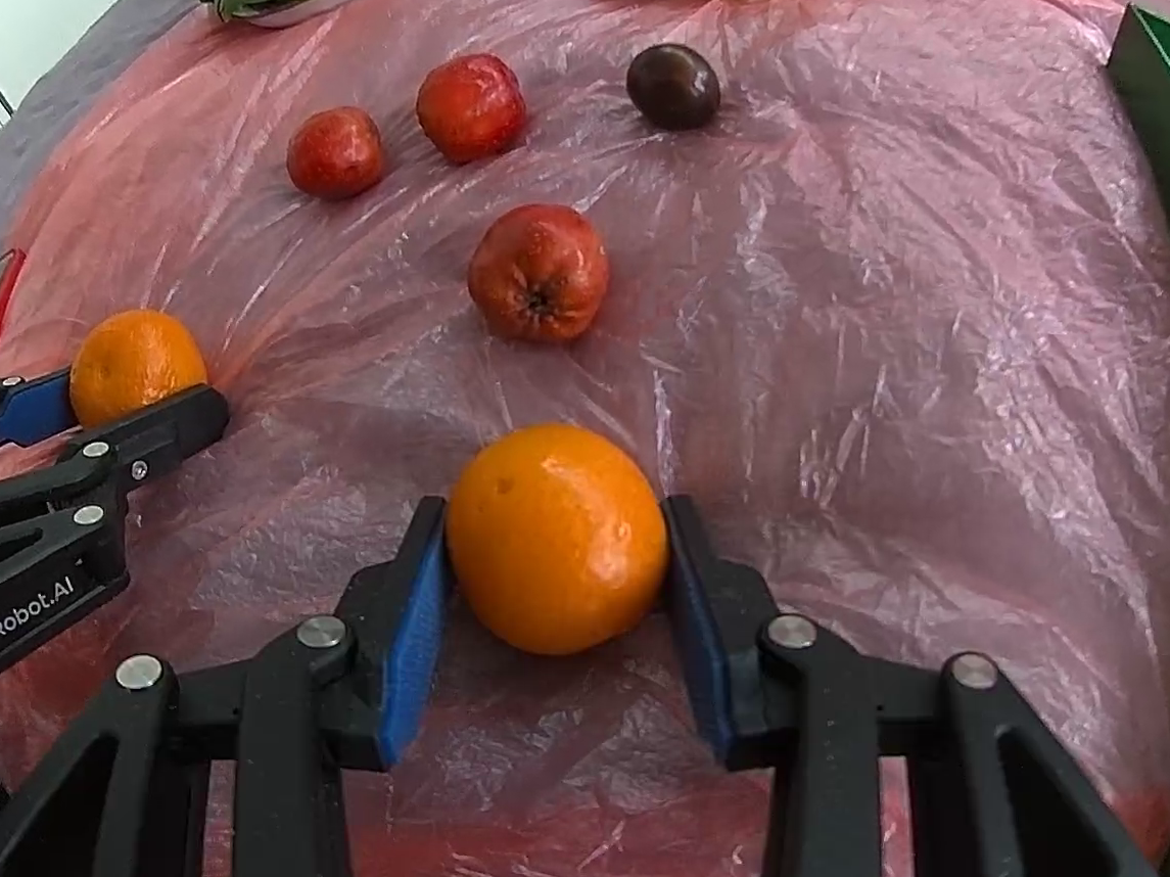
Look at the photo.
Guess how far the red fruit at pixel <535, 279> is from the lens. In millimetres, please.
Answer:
136 mm.
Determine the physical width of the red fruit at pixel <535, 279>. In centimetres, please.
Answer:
3.2 cm.
